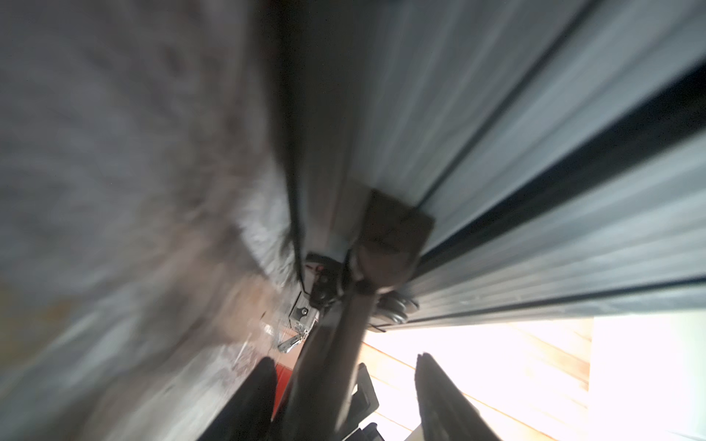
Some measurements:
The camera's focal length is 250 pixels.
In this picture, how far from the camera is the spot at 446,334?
76.5 centimetres

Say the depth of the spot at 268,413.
8.1 centimetres

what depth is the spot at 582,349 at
82.4 centimetres

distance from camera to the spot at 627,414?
72.5 centimetres

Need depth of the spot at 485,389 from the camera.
73.2 centimetres

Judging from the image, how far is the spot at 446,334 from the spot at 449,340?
1.6 centimetres

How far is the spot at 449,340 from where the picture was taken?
76.0 centimetres

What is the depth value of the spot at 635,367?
74.6 centimetres

